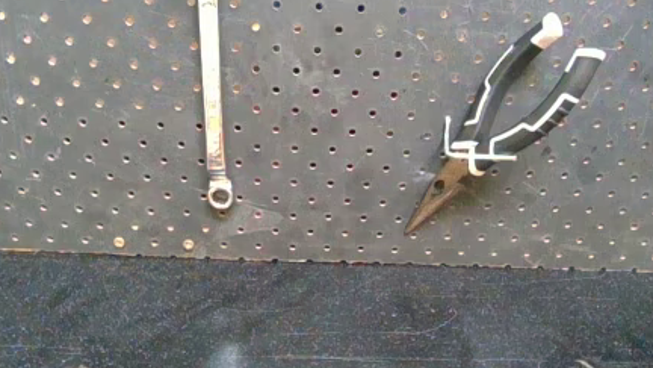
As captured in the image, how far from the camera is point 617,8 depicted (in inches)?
12.28

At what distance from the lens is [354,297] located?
34.1 centimetres

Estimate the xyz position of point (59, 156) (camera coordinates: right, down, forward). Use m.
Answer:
(-0.186, -0.019, 0.339)

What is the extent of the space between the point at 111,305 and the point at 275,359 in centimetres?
12.2

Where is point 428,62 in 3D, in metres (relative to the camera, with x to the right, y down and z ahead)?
(0.066, -0.078, 0.322)

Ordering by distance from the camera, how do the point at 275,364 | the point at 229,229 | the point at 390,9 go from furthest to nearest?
the point at 229,229
the point at 390,9
the point at 275,364

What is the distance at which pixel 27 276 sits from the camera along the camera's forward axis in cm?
34.3

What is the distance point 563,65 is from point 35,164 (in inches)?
14.33

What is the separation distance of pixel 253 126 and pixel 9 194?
7.30 inches

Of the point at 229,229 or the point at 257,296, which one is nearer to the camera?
the point at 257,296

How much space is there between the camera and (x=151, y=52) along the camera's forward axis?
1.034ft

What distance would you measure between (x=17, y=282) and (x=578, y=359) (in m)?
0.379

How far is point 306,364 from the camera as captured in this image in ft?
0.940

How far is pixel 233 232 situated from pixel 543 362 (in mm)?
227

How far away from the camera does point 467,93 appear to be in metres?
0.330

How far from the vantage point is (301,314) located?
12.74 inches

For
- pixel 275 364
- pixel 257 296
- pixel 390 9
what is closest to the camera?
pixel 275 364

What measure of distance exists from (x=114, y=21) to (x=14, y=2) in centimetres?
6.1

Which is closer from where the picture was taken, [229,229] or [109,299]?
[109,299]

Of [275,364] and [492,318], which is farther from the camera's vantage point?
[492,318]

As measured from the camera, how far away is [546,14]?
1.024 feet

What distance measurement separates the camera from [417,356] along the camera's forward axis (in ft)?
0.971

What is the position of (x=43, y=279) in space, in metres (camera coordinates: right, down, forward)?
(-0.202, 0.068, 0.341)
